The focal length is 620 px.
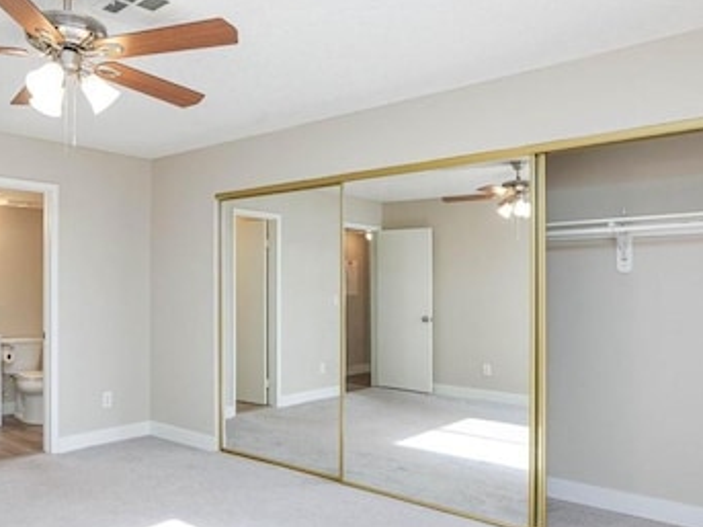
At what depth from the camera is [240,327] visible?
5.00m

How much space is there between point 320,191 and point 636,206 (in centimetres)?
194

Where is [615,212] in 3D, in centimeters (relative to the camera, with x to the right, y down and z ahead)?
(150, -29, 392)

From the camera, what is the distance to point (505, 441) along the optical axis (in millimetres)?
3801

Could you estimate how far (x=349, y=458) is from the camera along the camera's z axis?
14.3 feet

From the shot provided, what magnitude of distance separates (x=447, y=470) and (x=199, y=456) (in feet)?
6.24

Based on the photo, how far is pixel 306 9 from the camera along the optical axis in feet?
8.74

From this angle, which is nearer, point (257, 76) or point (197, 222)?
point (257, 76)

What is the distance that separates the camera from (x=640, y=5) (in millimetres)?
2828

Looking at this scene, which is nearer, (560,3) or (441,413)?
(560,3)

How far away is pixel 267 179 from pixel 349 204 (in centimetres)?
71

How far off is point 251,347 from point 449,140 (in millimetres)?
2293

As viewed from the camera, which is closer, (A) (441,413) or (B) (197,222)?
(A) (441,413)

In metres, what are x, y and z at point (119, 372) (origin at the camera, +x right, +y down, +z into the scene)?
(-2.01, 0.94, 5.12)

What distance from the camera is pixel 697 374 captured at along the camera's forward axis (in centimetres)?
369

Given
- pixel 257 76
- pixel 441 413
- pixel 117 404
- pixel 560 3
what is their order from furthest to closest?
pixel 117 404 > pixel 441 413 > pixel 257 76 > pixel 560 3

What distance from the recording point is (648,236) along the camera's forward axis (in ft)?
12.6

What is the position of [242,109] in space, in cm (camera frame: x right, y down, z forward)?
(-73, -101, 406)

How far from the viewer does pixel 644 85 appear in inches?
127

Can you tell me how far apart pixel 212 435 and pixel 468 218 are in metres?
2.65

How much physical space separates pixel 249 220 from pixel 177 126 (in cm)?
95

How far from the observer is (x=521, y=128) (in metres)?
3.56

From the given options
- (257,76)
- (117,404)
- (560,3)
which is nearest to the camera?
(560,3)
